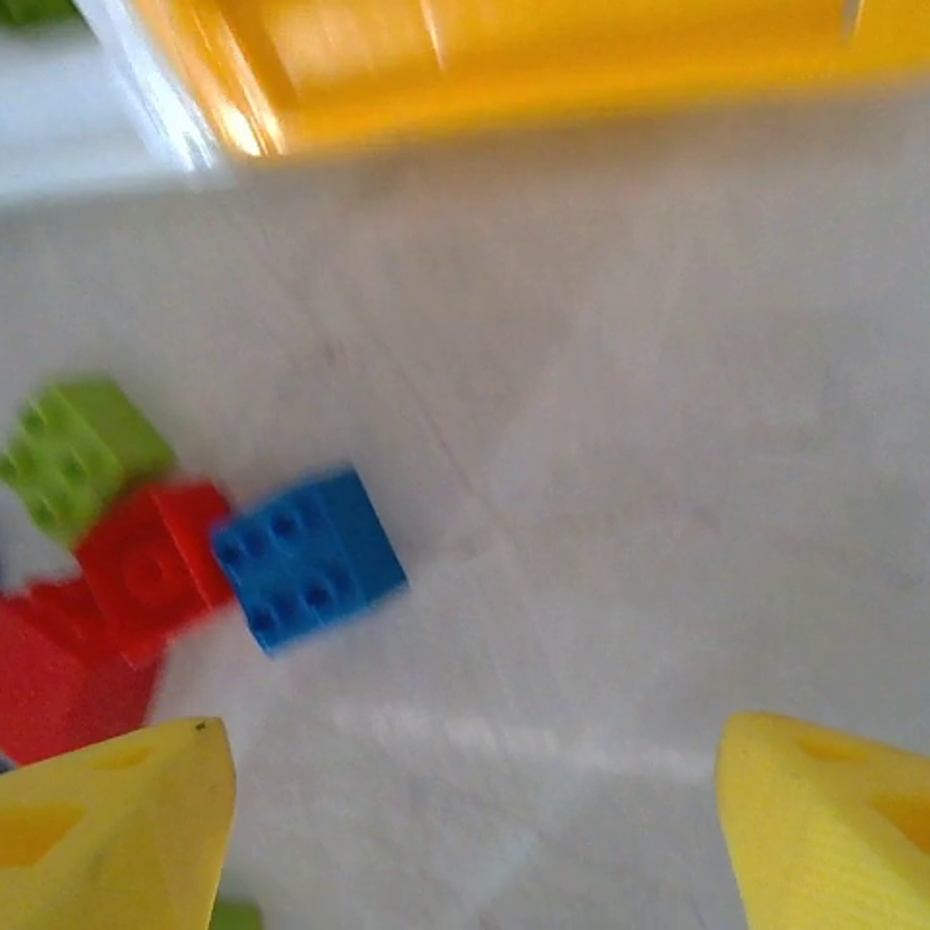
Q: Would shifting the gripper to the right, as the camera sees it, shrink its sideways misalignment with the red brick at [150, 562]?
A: no
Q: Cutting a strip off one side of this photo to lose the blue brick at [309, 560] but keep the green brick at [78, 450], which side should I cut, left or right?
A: right
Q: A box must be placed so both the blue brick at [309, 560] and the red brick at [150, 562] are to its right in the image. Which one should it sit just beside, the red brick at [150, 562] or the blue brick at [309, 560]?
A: the red brick
